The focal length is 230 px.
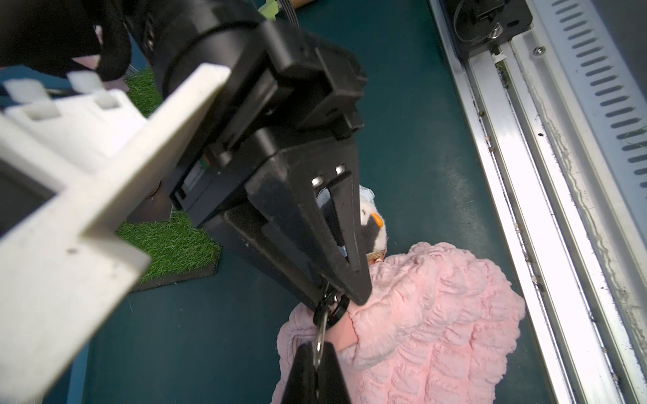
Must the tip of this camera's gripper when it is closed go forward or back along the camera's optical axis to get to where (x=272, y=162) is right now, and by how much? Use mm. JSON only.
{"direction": "back", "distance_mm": 27}

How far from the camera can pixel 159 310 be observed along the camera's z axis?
376 millimetres

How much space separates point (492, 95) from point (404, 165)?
0.115 metres

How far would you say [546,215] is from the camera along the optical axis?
214 millimetres

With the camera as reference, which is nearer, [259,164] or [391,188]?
[259,164]

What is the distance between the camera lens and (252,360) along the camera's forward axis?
0.969ft

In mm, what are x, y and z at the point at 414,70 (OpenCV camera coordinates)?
(122, -176, 292)

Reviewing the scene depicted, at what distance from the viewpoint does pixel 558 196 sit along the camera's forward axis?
21.3 centimetres

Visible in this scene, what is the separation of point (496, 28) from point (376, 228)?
27.6cm

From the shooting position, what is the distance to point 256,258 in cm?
9.8

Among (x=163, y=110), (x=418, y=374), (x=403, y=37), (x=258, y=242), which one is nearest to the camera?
(x=163, y=110)

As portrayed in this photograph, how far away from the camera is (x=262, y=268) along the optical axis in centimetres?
10.2

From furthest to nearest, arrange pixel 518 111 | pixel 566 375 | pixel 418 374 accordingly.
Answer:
pixel 518 111 > pixel 566 375 > pixel 418 374

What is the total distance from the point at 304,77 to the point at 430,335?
140 millimetres

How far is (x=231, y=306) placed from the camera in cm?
32.4

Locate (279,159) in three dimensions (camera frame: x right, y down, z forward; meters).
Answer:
(-0.012, -0.016, 0.068)

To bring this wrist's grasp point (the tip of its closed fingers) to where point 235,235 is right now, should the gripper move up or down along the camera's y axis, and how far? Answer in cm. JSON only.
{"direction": "up", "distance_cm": 4.3}

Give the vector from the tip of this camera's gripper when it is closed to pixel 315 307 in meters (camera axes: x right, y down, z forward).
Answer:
(-0.002, -0.009, 0.015)

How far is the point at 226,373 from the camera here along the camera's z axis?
0.305 m

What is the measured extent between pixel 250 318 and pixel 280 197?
284 millimetres

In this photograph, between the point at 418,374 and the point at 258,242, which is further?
the point at 418,374

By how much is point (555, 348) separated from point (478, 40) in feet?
0.987

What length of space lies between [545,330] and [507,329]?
10.3 cm

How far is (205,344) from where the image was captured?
0.328 m

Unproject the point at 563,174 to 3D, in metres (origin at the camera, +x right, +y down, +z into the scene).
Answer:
(0.233, -0.037, 0.215)

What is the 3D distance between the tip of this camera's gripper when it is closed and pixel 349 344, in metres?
0.020

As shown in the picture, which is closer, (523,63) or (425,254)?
(425,254)
